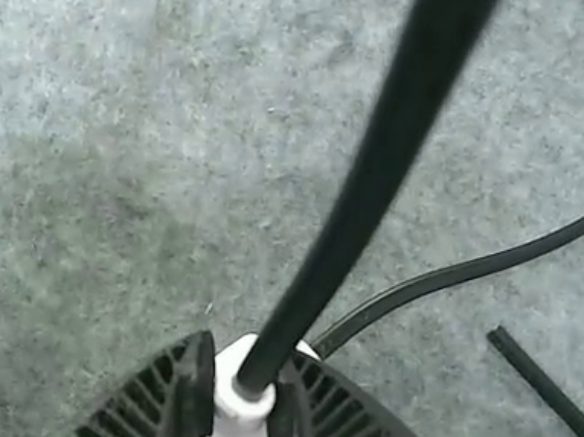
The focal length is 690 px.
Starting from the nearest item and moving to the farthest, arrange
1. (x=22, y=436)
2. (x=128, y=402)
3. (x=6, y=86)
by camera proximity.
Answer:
(x=128, y=402)
(x=22, y=436)
(x=6, y=86)

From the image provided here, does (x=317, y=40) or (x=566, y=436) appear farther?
(x=317, y=40)

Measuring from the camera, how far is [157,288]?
7.65 inches

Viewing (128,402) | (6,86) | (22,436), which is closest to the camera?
(128,402)

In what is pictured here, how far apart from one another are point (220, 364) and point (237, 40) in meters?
0.123

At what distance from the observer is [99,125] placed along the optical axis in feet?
0.674

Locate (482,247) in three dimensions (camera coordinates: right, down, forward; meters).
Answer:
(0.054, 0.008, 0.200)

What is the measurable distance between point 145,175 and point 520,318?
0.375 feet

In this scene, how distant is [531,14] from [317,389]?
158 millimetres

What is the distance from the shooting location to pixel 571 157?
0.207 meters

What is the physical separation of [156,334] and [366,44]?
10.8cm

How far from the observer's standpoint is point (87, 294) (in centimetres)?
19.3

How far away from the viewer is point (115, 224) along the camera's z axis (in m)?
0.198

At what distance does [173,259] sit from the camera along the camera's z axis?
0.645ft

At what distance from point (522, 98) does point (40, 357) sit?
6.24 inches

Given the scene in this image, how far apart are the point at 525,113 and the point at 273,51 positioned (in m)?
0.078

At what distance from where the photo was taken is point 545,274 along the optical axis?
0.199 meters

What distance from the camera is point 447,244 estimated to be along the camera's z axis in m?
0.199

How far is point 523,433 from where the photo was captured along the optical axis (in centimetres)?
18.8

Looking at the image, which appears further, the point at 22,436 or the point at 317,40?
the point at 317,40

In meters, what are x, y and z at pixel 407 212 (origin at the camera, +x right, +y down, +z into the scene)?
(0.033, -0.002, 0.201)

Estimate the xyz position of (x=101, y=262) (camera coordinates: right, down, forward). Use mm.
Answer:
(-54, 13, 195)

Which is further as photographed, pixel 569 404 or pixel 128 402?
pixel 569 404
